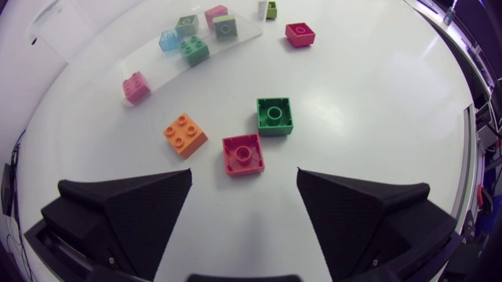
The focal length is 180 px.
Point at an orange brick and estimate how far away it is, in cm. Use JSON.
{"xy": [186, 135], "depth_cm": 16.2}
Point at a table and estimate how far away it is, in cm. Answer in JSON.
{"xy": [376, 94], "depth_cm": 18.6}
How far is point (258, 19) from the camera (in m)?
0.213
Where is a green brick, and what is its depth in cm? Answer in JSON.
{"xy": [274, 117], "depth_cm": 17.3}
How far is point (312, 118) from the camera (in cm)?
17.9
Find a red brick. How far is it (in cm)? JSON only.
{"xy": [244, 153], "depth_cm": 15.5}
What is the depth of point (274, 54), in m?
0.221
